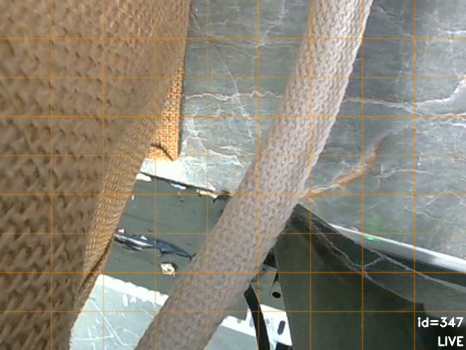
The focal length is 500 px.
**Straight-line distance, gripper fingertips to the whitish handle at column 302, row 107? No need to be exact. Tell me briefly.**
That's about 5 centimeters.

